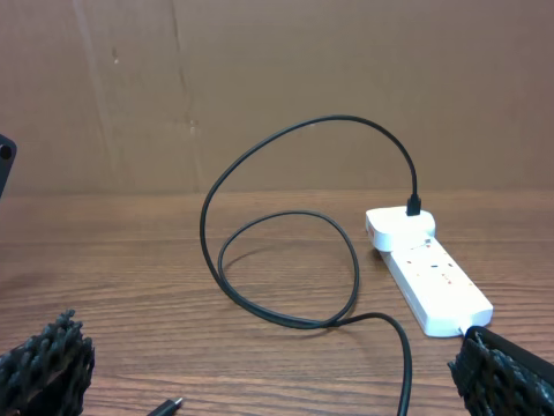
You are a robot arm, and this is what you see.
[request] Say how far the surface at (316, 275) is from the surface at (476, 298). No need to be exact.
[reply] 6 inches
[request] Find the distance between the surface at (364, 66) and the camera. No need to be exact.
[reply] 21 inches
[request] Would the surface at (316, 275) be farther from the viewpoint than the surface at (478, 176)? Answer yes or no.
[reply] no
